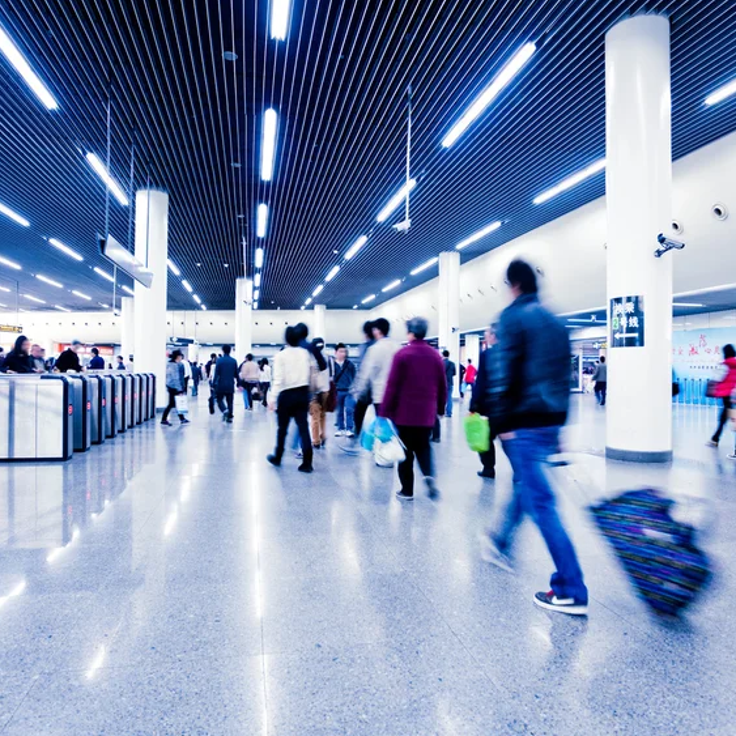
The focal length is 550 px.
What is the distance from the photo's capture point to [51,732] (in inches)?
64.6

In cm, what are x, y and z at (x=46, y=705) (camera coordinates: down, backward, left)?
(111, -178, 106)

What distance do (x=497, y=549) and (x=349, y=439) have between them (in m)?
6.22

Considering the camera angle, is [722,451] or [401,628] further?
[722,451]

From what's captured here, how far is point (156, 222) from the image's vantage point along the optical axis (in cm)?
1304

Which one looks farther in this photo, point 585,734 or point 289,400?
point 289,400

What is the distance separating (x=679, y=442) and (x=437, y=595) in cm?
757

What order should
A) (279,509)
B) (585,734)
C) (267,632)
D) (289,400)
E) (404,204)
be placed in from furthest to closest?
(404,204) > (289,400) > (279,509) > (267,632) > (585,734)

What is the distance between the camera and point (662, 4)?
6.41 meters

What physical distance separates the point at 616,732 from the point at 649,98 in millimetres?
7233

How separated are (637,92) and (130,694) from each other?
7834mm

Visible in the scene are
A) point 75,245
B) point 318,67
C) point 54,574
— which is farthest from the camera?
point 75,245

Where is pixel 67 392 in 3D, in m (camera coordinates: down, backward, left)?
(0.31, -6.80, 3.77)

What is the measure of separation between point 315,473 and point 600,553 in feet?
10.8

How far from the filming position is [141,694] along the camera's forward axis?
185cm

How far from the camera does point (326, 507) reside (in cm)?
444

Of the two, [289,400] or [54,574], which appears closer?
[54,574]

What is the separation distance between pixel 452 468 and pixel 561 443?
3.81 m

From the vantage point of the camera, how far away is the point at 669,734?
5.51ft

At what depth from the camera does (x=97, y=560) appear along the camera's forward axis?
3157 mm

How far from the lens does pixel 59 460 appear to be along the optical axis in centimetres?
659

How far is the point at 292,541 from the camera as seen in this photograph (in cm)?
354

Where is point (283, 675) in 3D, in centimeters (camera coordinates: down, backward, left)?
(112, -198, 31)
